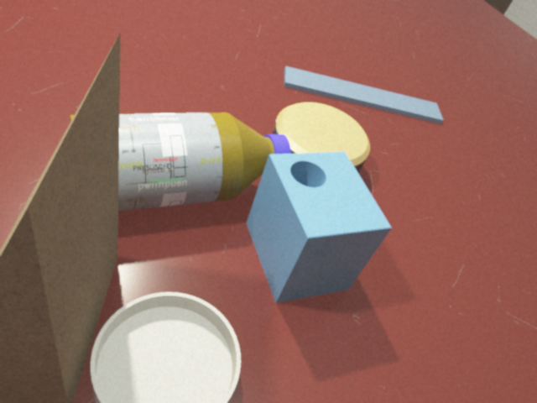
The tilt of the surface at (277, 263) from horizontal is 90 degrees.
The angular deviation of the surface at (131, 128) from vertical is 85 degrees.
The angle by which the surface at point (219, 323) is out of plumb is 3 degrees.
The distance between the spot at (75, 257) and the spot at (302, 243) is 0.124 metres.
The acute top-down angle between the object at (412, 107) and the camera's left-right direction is 2 degrees.
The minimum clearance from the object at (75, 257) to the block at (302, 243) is 0.094 metres.
